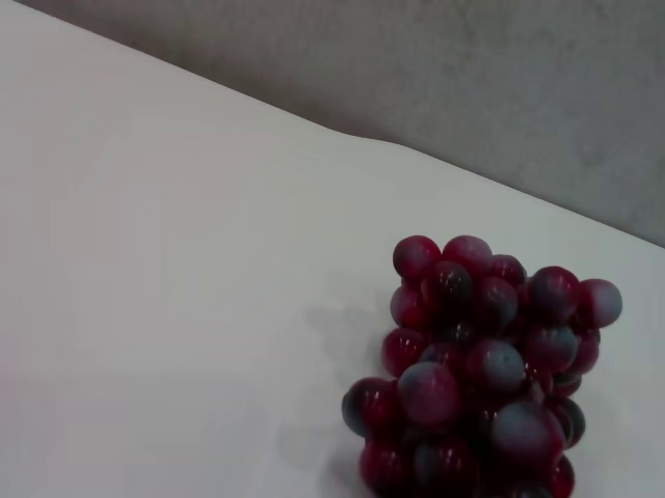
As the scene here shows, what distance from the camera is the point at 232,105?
1.465 ft

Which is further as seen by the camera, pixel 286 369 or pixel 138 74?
pixel 138 74

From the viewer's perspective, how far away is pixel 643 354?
33.7cm

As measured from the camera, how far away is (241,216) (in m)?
0.330

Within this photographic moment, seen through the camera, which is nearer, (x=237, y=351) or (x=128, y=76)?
(x=237, y=351)

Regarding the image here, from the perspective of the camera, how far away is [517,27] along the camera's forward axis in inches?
16.39

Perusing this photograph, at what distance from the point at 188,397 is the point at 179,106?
249 mm

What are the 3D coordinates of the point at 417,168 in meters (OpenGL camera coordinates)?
(0.055, 0.058, -0.446)

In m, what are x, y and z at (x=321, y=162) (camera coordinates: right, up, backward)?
(-0.012, 0.058, -0.412)

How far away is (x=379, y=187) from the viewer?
1.336 feet

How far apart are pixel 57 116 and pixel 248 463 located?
0.808 feet

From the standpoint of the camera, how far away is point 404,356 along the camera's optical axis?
0.233m

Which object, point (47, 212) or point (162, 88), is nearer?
point (47, 212)

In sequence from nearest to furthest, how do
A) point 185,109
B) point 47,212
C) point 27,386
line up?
point 27,386 → point 47,212 → point 185,109

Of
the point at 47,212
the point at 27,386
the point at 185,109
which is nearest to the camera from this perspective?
the point at 27,386

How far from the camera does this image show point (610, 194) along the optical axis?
17.63 inches

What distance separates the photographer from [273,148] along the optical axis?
40.9cm

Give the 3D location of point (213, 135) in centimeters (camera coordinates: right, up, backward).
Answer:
(-8.0, 7.3, -39.9)

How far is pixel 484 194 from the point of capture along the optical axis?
442 millimetres

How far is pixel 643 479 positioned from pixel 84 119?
337 mm

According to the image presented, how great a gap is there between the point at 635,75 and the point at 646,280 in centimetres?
13.2

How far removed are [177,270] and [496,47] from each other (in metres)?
0.273

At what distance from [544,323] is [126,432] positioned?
14.8cm
